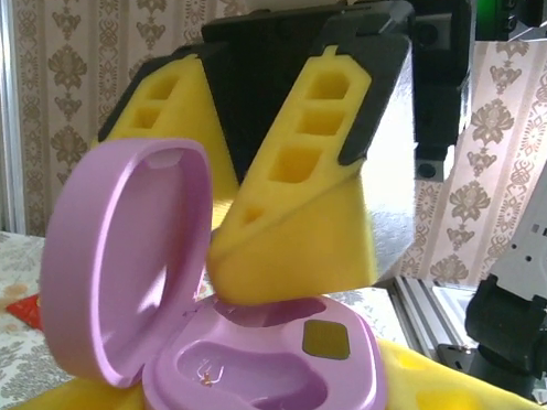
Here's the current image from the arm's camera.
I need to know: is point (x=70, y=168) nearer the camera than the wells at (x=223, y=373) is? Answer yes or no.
no
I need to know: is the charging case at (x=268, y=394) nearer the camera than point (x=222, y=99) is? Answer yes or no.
yes
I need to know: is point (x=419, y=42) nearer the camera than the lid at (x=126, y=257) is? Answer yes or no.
no
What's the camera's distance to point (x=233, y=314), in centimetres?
9.2
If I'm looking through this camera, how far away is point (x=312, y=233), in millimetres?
87
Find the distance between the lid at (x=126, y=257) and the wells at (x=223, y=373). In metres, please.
0.026
